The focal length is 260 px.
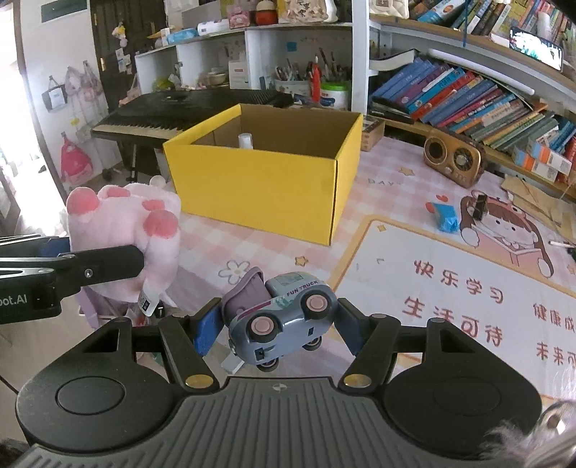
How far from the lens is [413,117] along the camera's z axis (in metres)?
0.623

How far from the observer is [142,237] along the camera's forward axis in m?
0.140

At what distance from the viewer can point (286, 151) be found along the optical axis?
49.7 centimetres

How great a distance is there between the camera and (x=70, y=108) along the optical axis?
1601 millimetres

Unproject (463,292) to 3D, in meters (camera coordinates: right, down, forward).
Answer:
(0.222, 0.064, 0.262)

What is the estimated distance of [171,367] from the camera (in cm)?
6.1

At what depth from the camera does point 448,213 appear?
336 millimetres

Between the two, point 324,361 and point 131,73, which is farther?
point 131,73

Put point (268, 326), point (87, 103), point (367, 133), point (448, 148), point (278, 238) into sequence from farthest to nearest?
point (87, 103) → point (367, 133) → point (448, 148) → point (278, 238) → point (268, 326)

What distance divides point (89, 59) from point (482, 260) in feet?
9.183

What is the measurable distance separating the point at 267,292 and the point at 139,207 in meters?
0.094

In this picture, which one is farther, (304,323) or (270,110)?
(270,110)

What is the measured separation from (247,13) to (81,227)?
921 millimetres

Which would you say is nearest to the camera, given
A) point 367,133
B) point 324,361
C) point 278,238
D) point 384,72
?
point 324,361

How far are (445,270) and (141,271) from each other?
32.7cm

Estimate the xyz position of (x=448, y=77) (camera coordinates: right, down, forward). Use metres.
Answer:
(0.443, -0.420, 0.501)

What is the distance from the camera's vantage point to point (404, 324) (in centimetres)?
24.3

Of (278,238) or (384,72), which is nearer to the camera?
(278,238)

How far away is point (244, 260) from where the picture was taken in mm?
322

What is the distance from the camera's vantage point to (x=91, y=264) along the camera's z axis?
4.32 inches

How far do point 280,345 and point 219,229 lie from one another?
27.3 centimetres

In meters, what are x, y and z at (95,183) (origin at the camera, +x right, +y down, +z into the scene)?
(-1.731, -0.531, 2.089)

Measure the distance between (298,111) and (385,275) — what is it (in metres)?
0.312
